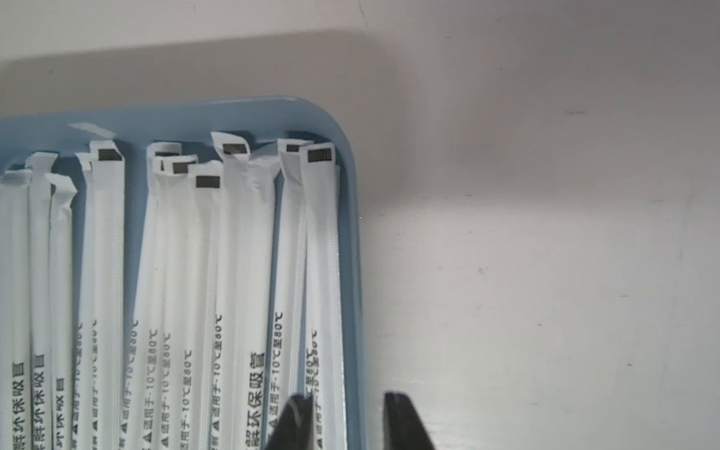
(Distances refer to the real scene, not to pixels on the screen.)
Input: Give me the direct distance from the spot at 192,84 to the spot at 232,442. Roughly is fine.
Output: About 0.15 m.
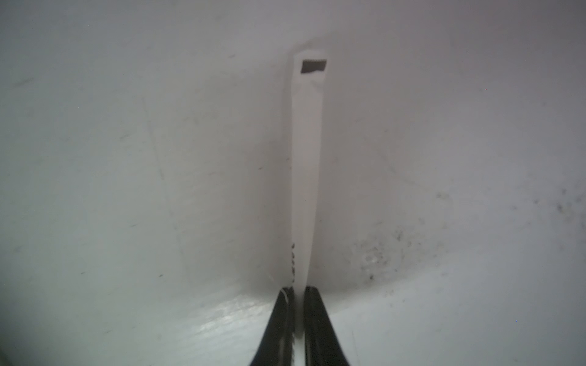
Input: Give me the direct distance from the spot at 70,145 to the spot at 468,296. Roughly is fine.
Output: About 0.19 m.
